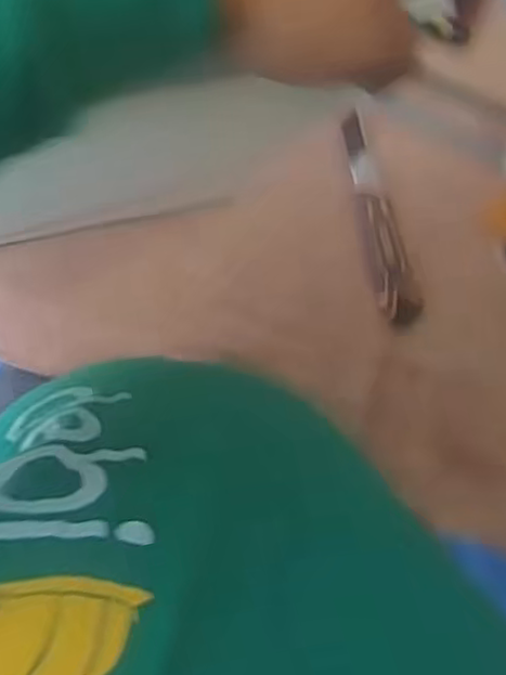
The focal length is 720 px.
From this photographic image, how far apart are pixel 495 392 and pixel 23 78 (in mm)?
730

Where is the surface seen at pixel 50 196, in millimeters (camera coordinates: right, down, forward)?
(-214, -149, 746)

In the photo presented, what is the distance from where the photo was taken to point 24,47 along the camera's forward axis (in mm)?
189

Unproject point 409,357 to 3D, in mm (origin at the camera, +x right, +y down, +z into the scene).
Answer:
(174, 21, 824)

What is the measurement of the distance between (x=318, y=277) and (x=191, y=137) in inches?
8.13

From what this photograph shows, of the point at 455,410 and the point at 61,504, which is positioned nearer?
the point at 61,504

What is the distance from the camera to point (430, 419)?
826 millimetres

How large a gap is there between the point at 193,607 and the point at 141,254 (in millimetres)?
515

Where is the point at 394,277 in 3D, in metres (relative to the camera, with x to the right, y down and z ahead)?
(0.157, -0.067, 0.813)

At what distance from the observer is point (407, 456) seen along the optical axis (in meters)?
0.823

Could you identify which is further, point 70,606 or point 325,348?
point 325,348

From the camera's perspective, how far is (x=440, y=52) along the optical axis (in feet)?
2.982

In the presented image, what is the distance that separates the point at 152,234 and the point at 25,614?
612 millimetres

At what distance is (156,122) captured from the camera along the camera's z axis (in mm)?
752

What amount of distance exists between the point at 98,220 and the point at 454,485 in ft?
1.617

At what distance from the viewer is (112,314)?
79.2 cm

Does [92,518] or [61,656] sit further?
[92,518]

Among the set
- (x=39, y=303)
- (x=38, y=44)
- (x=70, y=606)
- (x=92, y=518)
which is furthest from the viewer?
(x=39, y=303)

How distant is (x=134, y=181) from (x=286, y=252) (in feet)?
0.602

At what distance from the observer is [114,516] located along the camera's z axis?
260 mm

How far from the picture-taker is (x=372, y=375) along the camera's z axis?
0.820 m

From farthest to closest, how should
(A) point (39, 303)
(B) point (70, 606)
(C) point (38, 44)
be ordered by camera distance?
(A) point (39, 303), (B) point (70, 606), (C) point (38, 44)

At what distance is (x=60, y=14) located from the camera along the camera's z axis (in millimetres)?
188
